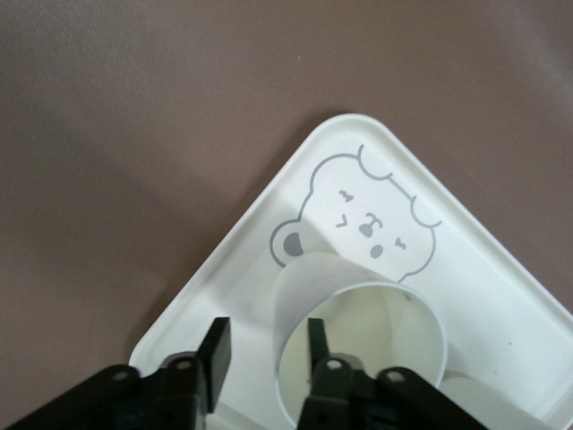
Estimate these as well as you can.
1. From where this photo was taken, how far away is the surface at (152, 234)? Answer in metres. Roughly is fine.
0.20 m.
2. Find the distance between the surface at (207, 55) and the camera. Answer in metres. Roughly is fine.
0.19 m.
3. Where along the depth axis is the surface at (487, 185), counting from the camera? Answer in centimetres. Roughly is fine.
24 cm.
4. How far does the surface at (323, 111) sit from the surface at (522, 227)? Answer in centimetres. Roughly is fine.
17 cm.
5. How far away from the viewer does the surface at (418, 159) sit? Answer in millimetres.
223 mm.
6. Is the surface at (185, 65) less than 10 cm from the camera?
No.
